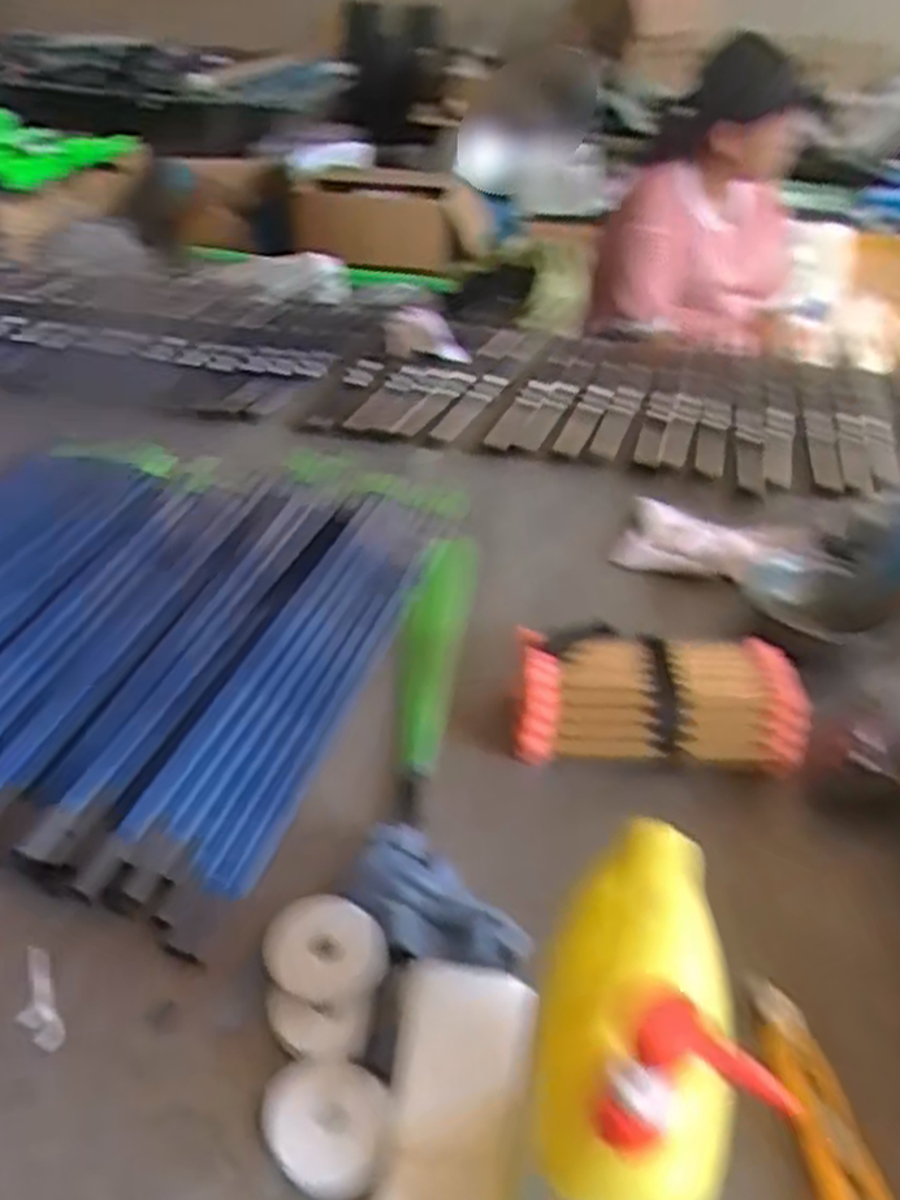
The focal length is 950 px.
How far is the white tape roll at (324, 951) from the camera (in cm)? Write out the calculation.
Endpoints: (261, 950), (387, 950)
Actual span ~ 7.9 cm
Span in the image = 387 - 261 = 126 px
Distance from the camera = focal length * actual span / span in the image = 950 * 7.9 / 126 = 59.6 cm
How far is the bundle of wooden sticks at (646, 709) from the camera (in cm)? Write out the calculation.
Endpoints: (517, 693), (812, 708)
Actual span ~ 23.9 cm
Span in the image = sqrt((812 - 517)**2 + (708 - 693)**2) = 295 px
Distance from the camera = focal length * actual span / span in the image = 950 * 23.9 / 295 = 77.0 cm
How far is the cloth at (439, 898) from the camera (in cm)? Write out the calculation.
Endpoints: (371, 835), (515, 973)
Actual span ~ 13.1 cm
Span in the image = sqrt((515 - 371)**2 + (973 - 835)**2) = 199 px
Distance from the camera = focal length * actual span / span in the image = 950 * 13.1 / 199 = 62.5 cm
